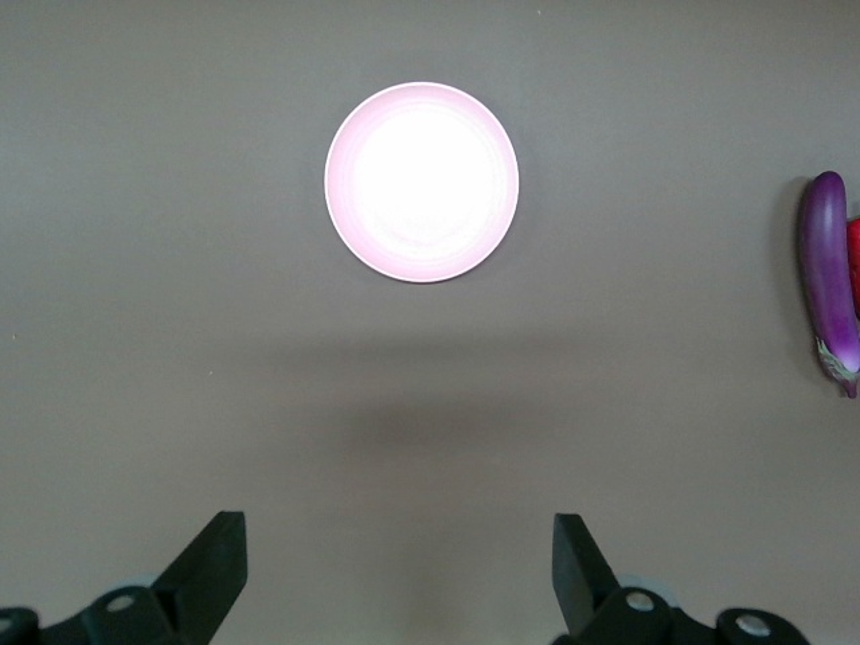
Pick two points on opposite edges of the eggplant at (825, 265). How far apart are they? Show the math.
Real size ≈ 22.3 cm
Edges: (817, 177), (837, 380)
Size in the image = √((837 - 817)² + (380 - 177)²) = 204 px
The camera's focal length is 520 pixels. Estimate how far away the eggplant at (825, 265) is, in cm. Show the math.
Distance = focal length × real size / size in the image = 520 × 22.3 / 204 = 56.8 cm
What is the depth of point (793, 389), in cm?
58.9
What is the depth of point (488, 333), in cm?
57.9
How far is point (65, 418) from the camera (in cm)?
59.8
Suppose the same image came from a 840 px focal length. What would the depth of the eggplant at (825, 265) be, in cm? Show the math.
Distance = focal length × real size / size in the image = 840 × 22.3 / 204 = 91.8 cm
